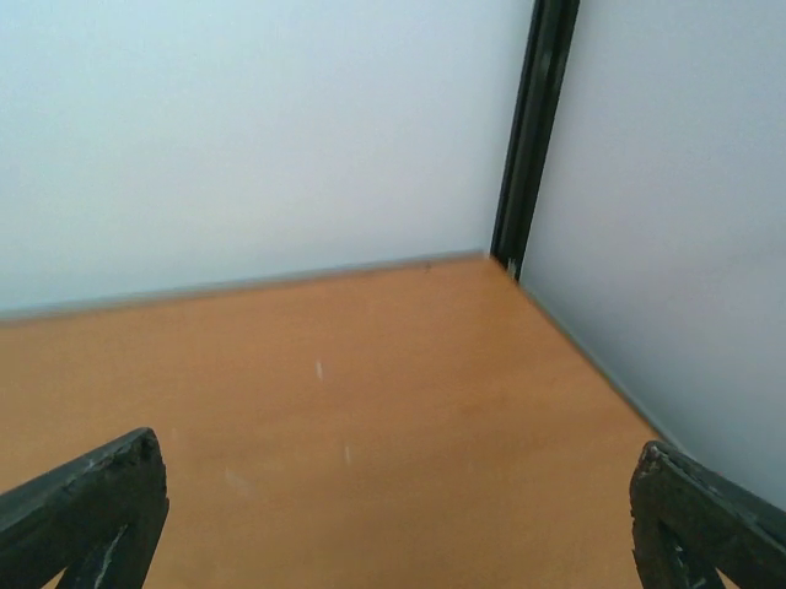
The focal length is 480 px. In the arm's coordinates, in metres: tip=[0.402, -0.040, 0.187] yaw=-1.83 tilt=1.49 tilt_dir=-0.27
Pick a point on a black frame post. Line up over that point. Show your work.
Black frame post: pixel (549, 31)
Spot straight below the gripper: below the picture
Error right in the picture: about 0.131 m
Error up in the picture: about 0.419 m
Picture right, in the arm's axes = (cos(yaw), sin(yaw)) = (cos(-1.83), sin(-1.83)) = (-0.256, -0.967)
Picture up, in the arm's axes = (-sin(yaw), cos(yaw)) = (0.967, -0.256)
Move = error right * picture right + error up * picture up = 0.131 * (-0.256, -0.967) + 0.419 * (0.967, -0.256) = (0.372, -0.234) m
Target = tip + move = (0.402, -0.040) + (0.372, -0.234) = (0.774, -0.274) m
Length of the move = sqrt(0.372^2 + (-0.234)^2) = 0.439 m
Already lined up (within 0.02 m)? 0.439 >= 0.02, so no
